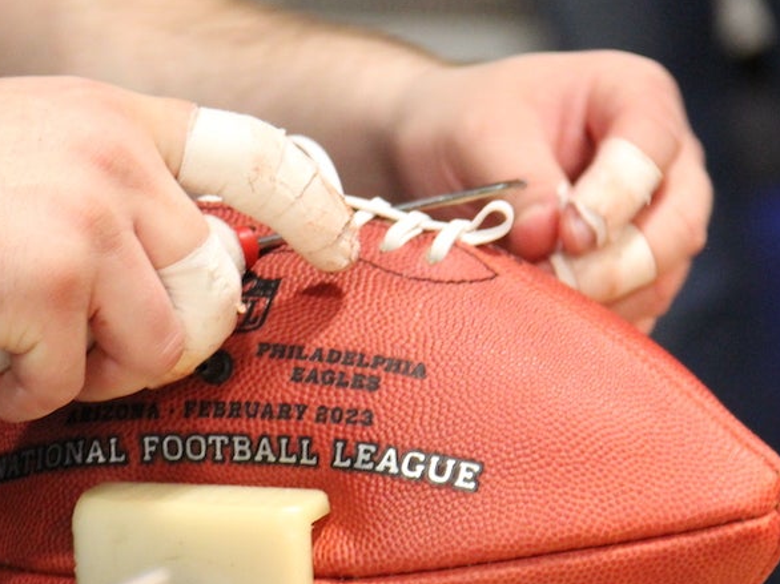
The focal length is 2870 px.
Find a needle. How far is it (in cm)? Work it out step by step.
Location: (421, 205)
Opposite edges: (258, 244), (523, 184)
Size in the image = sqrt((523 - 258)**2 + (244 - 184)**2) = 272 px
Actual size ~ 9.2 cm
Depth = focal length * actual size / size in the image = 2870 * 9.2 / 272 = 97.1 cm
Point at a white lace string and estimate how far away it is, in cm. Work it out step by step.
Location: (417, 220)
Opposite edges: (292, 140), (493, 242)
Size in the image = sqrt((493 - 292)**2 + (242 - 140)**2) = 225 px
Actual size ~ 7.3 cm
Depth = focal length * actual size / size in the image = 2870 * 7.3 / 225 = 93.1 cm
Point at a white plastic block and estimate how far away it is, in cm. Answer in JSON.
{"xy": [224, 576], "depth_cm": 84.1}
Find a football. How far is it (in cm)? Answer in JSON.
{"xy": [431, 486], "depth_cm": 85.3}
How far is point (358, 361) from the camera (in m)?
0.877
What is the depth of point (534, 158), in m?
1.022
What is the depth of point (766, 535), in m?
0.854
